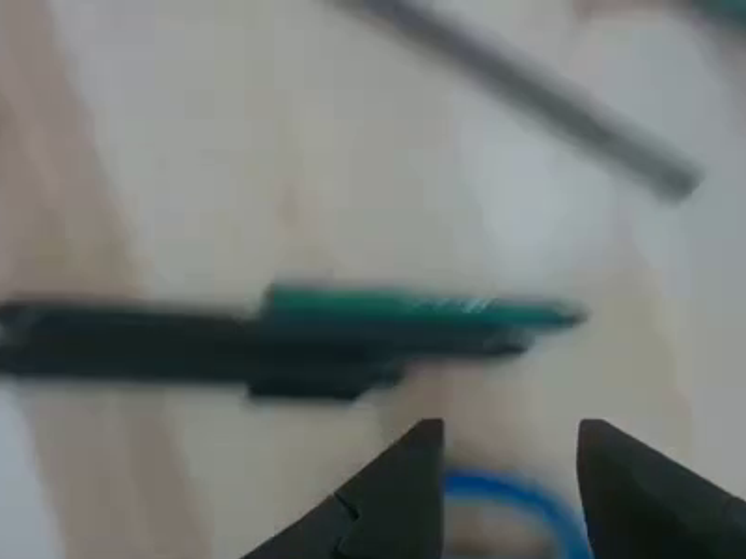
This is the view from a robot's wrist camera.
> In the gripper's own frame, what is the left/right and up/down move toward the green pen near (306, 300) in metres? Count left and up as positive.
(0.051, 0.007)
> Distance the end effector must still advance to draw even with the green pen near (306, 300) in metres?
0.064
